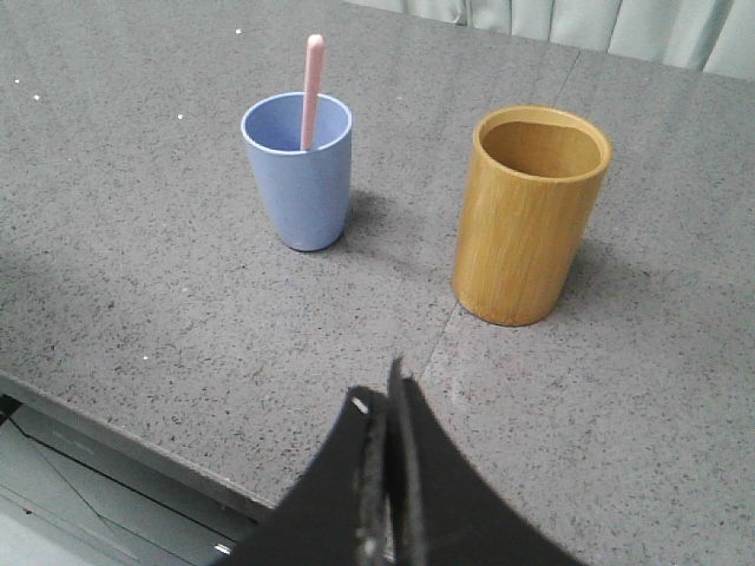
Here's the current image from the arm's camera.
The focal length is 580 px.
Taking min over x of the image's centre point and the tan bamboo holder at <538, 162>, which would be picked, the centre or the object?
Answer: the centre
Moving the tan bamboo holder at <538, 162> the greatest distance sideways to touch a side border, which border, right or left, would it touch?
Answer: left
